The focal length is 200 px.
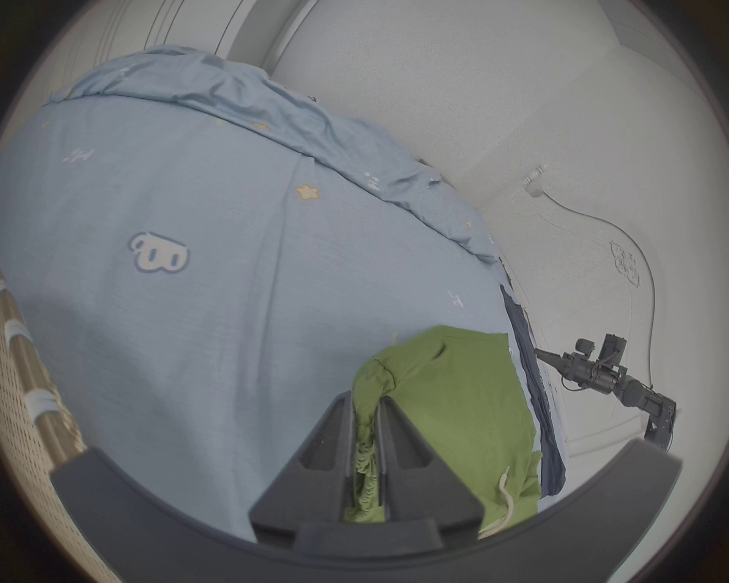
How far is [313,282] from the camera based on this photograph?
7.10 inches

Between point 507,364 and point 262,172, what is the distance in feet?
1.775

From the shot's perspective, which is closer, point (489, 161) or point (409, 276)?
point (409, 276)

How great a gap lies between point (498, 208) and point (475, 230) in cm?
68.4

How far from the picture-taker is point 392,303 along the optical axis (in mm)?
234

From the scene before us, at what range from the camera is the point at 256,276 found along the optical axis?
0.486ft

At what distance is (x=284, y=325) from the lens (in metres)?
0.144

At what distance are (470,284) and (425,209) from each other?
215 millimetres

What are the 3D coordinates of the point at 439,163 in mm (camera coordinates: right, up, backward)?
(572, 977, -1275)

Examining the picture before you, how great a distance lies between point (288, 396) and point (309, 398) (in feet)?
0.050

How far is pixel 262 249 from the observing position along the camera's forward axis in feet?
0.535

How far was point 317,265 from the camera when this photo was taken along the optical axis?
7.62 inches

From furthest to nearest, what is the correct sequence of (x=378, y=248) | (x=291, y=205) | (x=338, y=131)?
(x=338, y=131)
(x=378, y=248)
(x=291, y=205)

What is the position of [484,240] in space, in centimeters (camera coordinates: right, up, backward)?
(43.5, 18.4, -63.3)

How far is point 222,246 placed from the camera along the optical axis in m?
0.140

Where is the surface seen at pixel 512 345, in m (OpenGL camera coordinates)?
(0.415, -0.152, -0.459)

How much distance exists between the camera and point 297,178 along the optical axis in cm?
24.7

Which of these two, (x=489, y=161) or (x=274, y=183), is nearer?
(x=274, y=183)

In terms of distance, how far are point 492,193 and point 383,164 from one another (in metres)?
1.172

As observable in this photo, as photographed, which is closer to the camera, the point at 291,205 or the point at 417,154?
the point at 291,205

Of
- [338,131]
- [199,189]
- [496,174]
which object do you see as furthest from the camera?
[496,174]

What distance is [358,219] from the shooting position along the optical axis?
0.285 meters

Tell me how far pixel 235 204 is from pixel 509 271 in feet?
3.852
